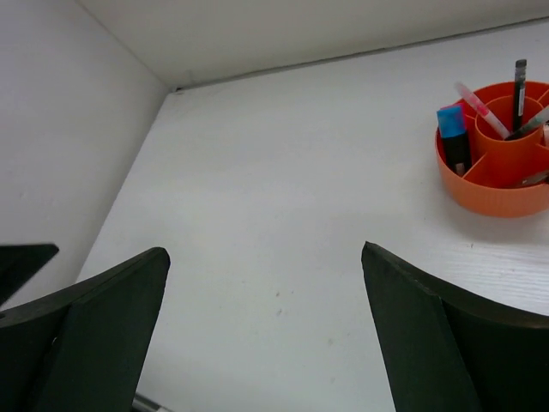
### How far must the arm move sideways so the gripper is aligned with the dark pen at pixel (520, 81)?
25 cm to the right

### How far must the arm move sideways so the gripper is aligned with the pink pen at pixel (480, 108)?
22 cm to the right

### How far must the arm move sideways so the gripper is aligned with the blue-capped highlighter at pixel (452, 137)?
21 cm to the right

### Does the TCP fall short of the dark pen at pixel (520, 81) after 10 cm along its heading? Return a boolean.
True

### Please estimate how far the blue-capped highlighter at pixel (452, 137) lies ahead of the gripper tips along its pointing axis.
23 cm

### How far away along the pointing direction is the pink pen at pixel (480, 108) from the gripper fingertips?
23 cm

